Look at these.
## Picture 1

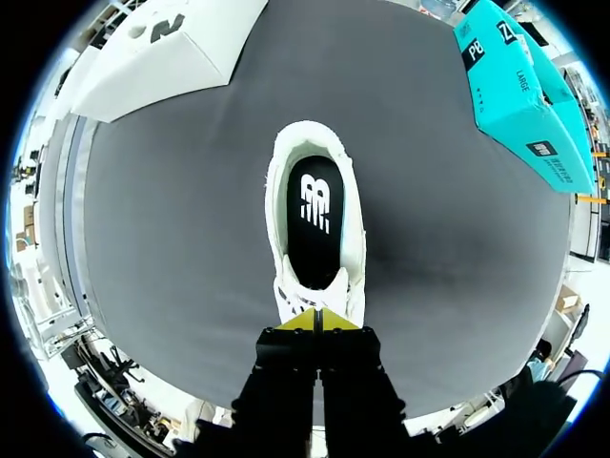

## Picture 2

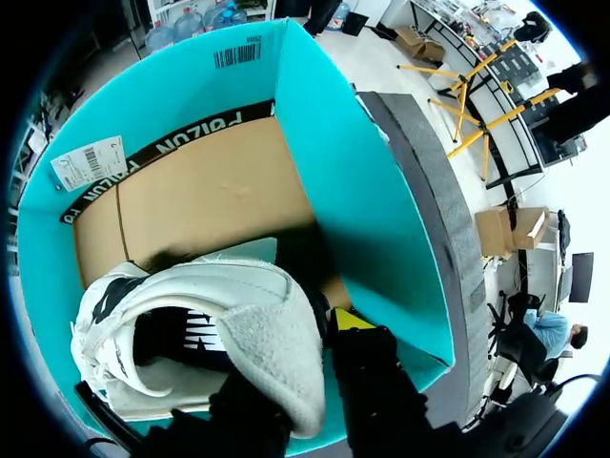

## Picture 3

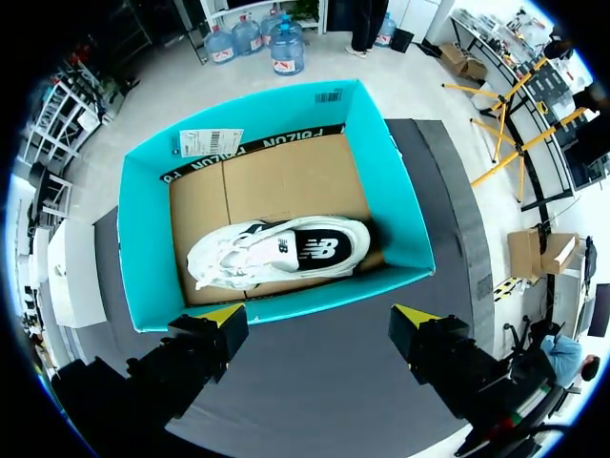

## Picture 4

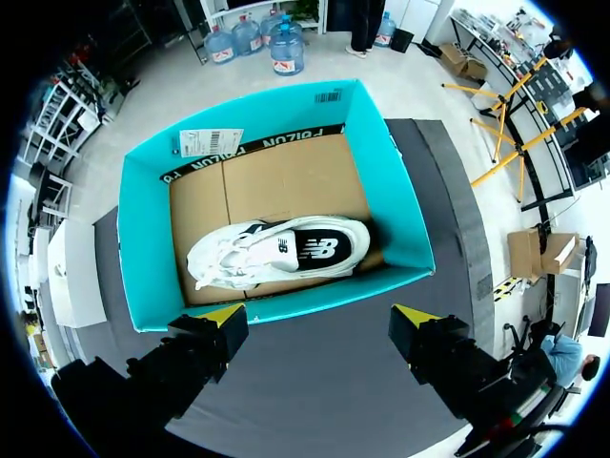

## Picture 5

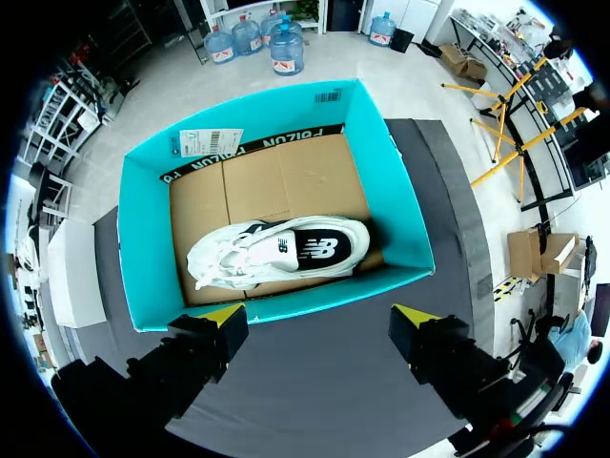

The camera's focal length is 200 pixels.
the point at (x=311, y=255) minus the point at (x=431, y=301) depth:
-50 mm
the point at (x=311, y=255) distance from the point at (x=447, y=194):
329 mm
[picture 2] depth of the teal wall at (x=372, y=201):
114 mm
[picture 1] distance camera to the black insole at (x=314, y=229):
207 mm
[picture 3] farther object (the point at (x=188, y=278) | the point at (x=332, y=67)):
the point at (x=332, y=67)
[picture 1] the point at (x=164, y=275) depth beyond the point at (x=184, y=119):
39 mm
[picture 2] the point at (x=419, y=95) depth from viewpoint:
1377 mm
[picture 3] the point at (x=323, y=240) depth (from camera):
295 mm
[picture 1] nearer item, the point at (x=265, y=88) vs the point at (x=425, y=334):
the point at (x=265, y=88)
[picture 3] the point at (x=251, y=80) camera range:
1280 mm
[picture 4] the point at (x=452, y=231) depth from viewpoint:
363 mm
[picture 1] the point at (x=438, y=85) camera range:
208 mm
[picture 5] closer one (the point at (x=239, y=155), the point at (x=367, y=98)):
the point at (x=367, y=98)
